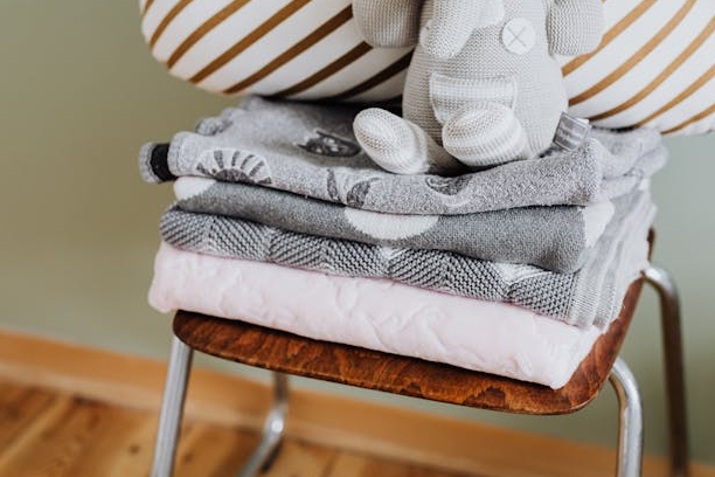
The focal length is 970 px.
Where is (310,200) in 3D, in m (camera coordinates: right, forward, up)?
(-0.03, 0.71, 0.03)

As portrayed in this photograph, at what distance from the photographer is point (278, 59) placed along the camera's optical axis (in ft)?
2.72

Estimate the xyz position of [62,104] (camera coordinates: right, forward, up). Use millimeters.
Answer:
(-376, 1245, 171)

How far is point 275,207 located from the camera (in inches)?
28.1

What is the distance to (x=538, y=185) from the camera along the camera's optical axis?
652 mm

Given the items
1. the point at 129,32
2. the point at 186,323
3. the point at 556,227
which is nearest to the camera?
the point at 556,227

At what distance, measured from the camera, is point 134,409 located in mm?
1394

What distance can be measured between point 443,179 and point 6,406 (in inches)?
37.1

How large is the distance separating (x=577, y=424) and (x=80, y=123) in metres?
0.73

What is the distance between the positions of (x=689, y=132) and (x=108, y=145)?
731 millimetres

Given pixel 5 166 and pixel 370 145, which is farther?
pixel 5 166

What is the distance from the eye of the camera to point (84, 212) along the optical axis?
51.3 inches

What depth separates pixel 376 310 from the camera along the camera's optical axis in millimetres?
705

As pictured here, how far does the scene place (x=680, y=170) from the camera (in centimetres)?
104

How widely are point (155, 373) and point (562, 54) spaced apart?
2.72ft

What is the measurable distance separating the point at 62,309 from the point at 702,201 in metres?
0.87

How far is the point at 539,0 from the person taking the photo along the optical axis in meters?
0.73

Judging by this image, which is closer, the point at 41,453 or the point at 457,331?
the point at 457,331

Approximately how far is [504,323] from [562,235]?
0.24 ft

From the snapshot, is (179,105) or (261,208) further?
(179,105)

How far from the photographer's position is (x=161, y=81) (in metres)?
1.19

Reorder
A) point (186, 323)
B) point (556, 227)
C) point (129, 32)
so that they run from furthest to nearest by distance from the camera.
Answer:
point (129, 32) > point (186, 323) > point (556, 227)

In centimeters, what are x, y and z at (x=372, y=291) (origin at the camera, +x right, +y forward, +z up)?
(1, 71, -4)
